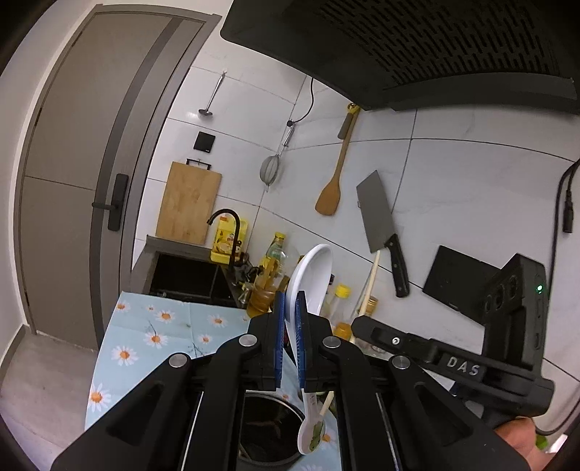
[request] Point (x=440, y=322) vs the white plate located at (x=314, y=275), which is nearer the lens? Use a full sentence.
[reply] Looking at point (x=440, y=322) and the white plate located at (x=314, y=275), the camera sits closer to the white plate located at (x=314, y=275).
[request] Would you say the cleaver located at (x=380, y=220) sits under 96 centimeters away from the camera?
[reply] Yes.
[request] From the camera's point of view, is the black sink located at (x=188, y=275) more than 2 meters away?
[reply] No.
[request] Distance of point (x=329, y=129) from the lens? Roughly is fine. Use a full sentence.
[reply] From the lens, point (x=329, y=129) is about 72 centimeters away.
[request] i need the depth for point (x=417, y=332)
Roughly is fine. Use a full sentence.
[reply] Looking through the camera, point (x=417, y=332) is about 34 centimeters away.
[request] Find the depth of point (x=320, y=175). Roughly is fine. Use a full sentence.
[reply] From the lens, point (x=320, y=175) is about 72 centimeters away.
